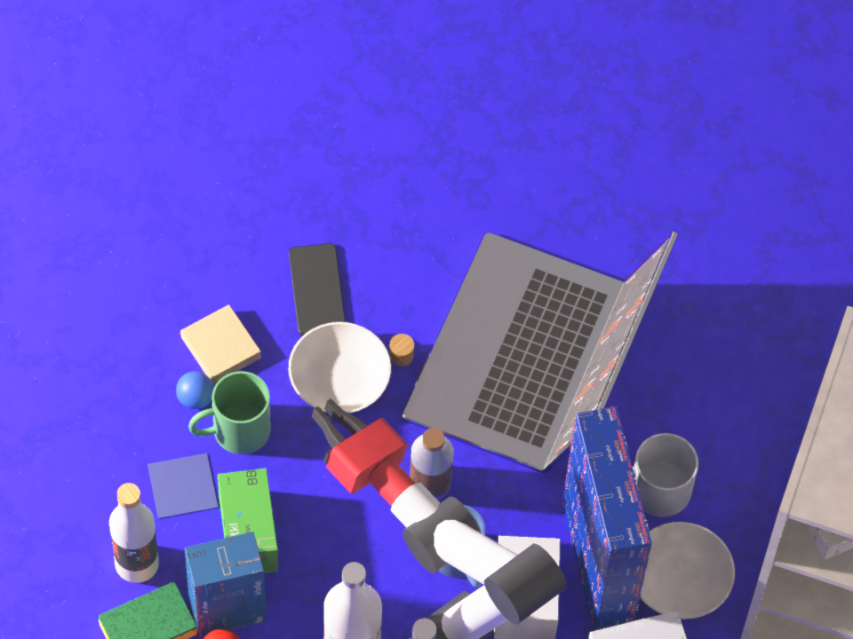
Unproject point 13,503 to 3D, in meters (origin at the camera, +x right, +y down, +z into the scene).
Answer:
(-0.572, 0.256, 4.653)

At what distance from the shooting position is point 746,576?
4633 millimetres

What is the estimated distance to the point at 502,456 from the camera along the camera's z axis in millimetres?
4699

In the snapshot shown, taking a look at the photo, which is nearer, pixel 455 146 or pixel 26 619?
pixel 26 619

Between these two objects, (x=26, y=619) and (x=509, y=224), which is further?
(x=509, y=224)

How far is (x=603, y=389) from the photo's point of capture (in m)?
4.548

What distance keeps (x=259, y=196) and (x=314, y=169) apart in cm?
9.1

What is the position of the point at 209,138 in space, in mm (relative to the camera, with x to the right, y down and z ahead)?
(-319, -267, 4930)

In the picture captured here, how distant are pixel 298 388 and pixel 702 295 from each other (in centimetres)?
60.2

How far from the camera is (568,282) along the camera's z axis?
4.822 m

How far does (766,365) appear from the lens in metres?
4.784

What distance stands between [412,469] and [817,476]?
25.88 inches

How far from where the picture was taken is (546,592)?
160.83 inches

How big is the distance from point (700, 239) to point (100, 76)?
91.9 cm

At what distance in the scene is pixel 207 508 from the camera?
465.5 centimetres

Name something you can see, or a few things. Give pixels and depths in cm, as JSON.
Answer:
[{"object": "bowl", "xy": [339, 366], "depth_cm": 475.9}, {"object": "box", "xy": [226, 583], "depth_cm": 442.8}]

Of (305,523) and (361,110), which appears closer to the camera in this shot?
(305,523)

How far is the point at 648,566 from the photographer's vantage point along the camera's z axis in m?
4.627
